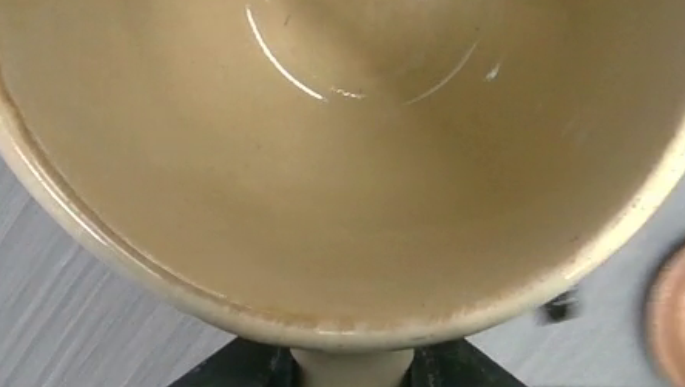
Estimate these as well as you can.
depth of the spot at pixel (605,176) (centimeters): 8.4
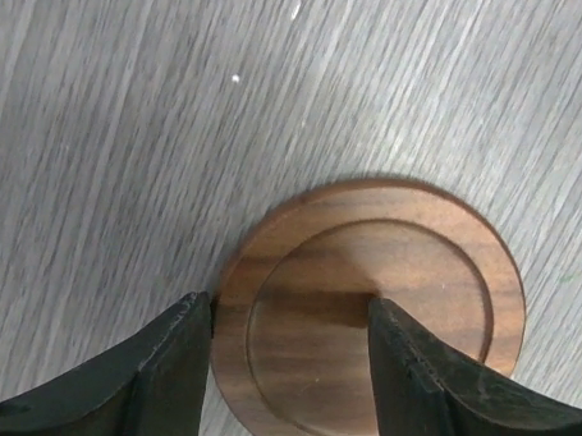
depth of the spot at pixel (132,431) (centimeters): 7.8
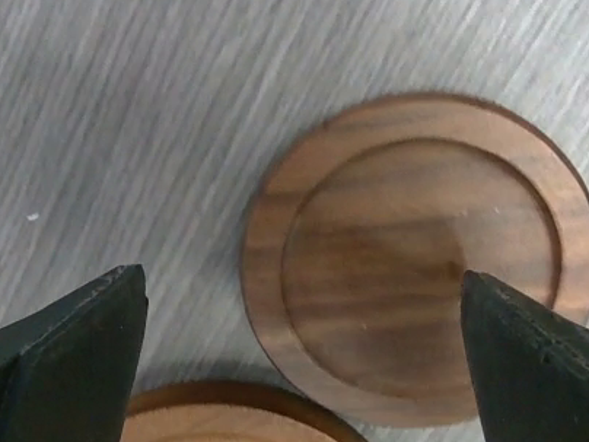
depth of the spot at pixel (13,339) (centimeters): 10.0
